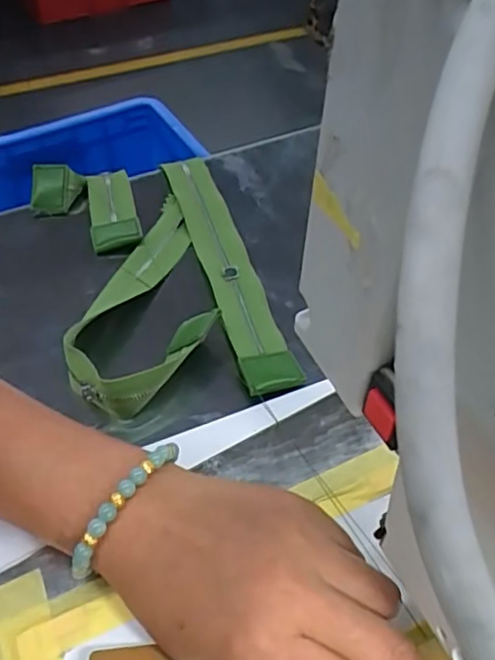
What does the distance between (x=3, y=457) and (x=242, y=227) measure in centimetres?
24.3

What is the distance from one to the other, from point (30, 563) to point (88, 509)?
5.8cm

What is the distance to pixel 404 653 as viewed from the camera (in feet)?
0.695

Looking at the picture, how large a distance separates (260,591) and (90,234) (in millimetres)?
287

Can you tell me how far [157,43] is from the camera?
2245 millimetres

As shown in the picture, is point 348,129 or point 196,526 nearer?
point 348,129

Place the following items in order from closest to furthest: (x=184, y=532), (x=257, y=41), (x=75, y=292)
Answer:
(x=184, y=532), (x=75, y=292), (x=257, y=41)

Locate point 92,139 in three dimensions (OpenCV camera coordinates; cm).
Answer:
(-21.6, -26.5, 84.7)

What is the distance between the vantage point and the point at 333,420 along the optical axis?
330mm

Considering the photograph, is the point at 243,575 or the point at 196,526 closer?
the point at 243,575

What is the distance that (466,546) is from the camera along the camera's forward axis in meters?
0.082

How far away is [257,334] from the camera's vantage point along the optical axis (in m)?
0.368

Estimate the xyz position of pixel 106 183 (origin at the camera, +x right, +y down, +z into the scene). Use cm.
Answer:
(-10.8, -11.2, 46.5)

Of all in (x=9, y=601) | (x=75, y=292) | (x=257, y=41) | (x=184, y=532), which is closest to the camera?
(x=184, y=532)

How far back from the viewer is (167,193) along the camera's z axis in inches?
17.58

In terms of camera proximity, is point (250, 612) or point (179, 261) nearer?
point (250, 612)

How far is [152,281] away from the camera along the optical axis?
0.390 metres

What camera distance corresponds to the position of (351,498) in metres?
0.303

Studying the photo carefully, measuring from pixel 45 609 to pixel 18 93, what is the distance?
2.147 metres

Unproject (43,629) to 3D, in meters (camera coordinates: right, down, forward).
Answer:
(-0.090, 0.132, 0.258)

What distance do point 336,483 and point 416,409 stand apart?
0.233m

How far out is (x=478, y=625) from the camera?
0.082 meters
